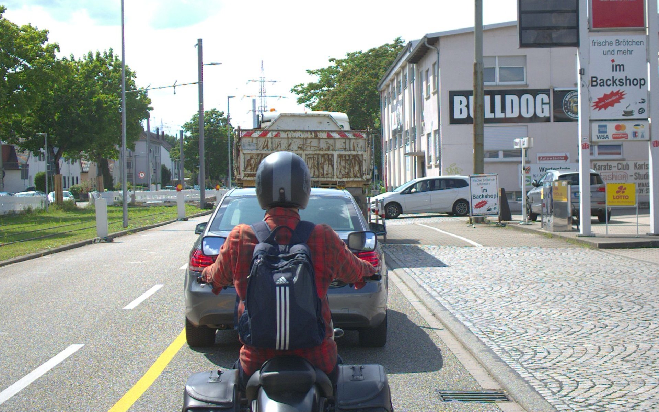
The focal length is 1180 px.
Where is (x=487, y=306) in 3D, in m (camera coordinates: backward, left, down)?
(-14.02, -1.90, 1.24)

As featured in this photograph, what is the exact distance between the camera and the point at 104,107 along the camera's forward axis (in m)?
74.0

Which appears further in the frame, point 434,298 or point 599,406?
point 434,298

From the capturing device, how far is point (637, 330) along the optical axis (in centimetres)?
1133

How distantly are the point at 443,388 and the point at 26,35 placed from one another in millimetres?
51837

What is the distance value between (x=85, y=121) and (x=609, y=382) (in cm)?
6713

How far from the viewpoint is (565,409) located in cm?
780

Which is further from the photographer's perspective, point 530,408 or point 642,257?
point 642,257

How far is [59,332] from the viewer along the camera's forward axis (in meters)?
12.1

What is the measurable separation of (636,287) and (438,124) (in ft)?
132

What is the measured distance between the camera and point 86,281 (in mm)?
18101

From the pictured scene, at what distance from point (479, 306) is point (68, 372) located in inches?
236

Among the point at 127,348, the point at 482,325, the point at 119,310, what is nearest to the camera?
the point at 127,348

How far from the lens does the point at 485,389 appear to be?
350 inches

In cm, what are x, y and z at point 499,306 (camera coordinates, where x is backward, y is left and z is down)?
(-1404, -205, 124)

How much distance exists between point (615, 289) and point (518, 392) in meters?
7.06

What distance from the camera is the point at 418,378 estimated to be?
9241 millimetres

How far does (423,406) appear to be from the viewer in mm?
8152

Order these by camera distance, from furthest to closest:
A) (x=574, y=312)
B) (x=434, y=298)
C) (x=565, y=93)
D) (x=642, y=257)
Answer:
(x=565, y=93) > (x=642, y=257) > (x=434, y=298) > (x=574, y=312)

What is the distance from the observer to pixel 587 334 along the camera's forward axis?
11.3 metres

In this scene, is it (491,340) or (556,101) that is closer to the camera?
(491,340)

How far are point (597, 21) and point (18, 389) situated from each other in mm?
19372

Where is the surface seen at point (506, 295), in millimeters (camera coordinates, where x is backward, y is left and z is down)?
(-15126, -2299, 1196)
